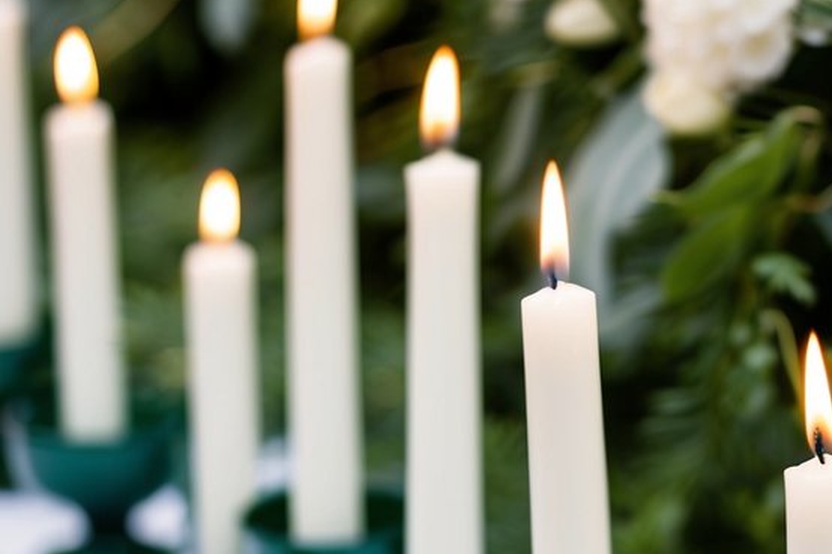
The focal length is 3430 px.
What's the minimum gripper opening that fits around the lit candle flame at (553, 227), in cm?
0.7 centimetres.

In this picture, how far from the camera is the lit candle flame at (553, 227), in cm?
88.4 centimetres.

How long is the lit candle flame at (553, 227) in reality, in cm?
3.2 centimetres.

